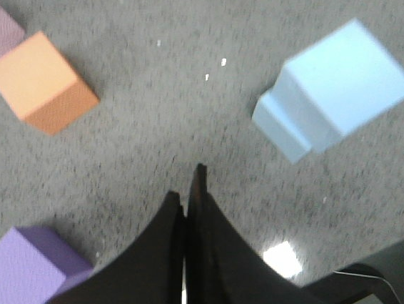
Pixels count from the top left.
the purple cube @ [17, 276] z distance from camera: 26 cm
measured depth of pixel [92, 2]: 37 cm
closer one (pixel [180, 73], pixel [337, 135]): Pixel [337, 135]
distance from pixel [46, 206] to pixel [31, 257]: 7 cm
